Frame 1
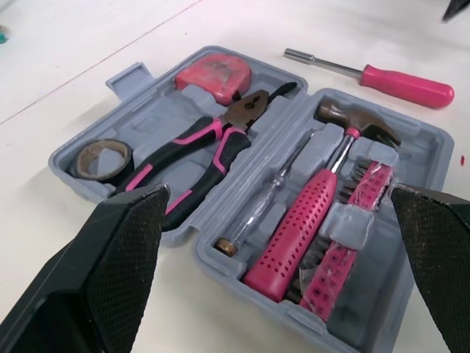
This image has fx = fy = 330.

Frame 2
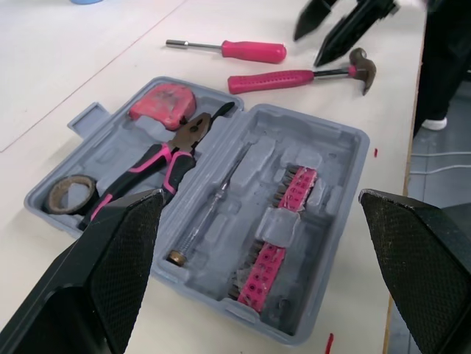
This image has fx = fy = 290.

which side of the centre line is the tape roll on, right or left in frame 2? left
